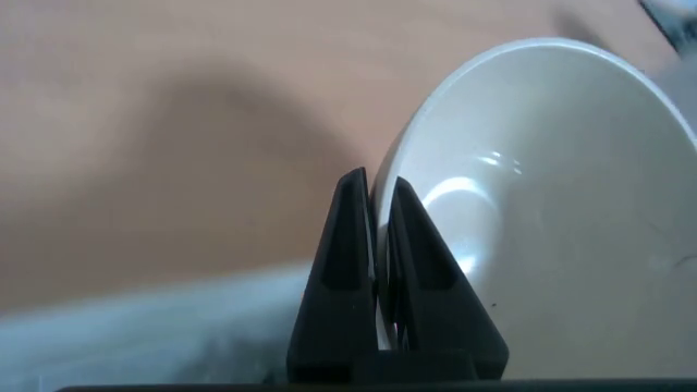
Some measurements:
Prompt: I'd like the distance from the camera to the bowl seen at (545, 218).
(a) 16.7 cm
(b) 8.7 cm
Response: (a) 16.7 cm

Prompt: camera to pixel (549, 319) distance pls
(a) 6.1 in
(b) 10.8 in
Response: (a) 6.1 in

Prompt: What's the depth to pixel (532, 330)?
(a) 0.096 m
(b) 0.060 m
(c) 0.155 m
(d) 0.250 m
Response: (c) 0.155 m

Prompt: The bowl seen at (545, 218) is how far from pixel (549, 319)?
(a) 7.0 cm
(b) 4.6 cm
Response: (b) 4.6 cm

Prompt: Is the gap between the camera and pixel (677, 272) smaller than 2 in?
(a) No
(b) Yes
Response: (a) No

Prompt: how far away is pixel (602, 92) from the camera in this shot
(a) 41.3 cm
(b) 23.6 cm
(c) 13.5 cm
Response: (c) 13.5 cm

